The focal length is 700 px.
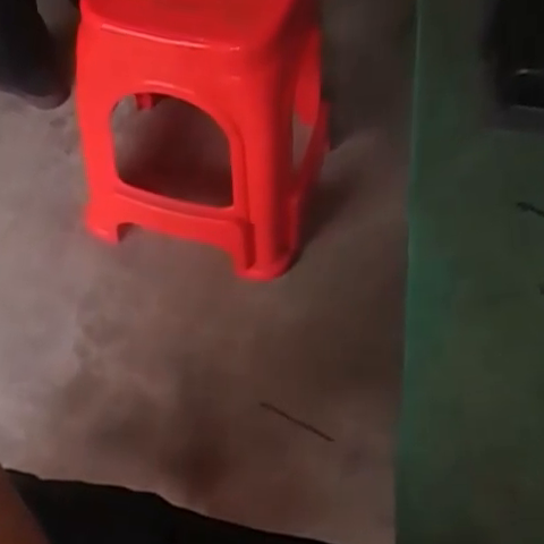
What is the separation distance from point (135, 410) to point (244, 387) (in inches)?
6.72

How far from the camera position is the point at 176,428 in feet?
3.51

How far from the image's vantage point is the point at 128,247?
122.7cm

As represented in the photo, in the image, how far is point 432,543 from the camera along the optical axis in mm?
454

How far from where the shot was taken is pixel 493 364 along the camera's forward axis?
0.50 meters

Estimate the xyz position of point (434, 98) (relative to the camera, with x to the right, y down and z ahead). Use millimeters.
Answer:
(136, -147, 596)

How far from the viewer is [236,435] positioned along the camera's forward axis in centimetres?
106.5

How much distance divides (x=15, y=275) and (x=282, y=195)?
498 millimetres

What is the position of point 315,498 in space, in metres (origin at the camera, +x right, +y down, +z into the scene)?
(0.058, 0.316, 1.051)

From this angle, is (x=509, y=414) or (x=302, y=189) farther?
(x=302, y=189)

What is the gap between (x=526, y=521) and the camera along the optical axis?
1.533 ft

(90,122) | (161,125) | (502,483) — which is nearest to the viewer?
(502,483)

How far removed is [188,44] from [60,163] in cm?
56.3

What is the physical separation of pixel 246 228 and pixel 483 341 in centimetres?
63.6

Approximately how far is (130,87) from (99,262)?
15.89 inches

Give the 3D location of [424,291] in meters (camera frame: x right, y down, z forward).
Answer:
(0.105, 0.012, 0.509)

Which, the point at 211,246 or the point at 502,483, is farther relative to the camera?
the point at 211,246

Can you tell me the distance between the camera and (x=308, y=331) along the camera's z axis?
3.441 feet

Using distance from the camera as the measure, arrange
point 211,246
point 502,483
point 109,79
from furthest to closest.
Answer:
point 211,246 > point 109,79 > point 502,483

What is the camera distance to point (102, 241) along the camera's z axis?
1.24 meters

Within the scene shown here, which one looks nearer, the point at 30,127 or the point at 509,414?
the point at 509,414

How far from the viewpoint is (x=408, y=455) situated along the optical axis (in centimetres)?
46.9

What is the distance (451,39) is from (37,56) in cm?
103.4
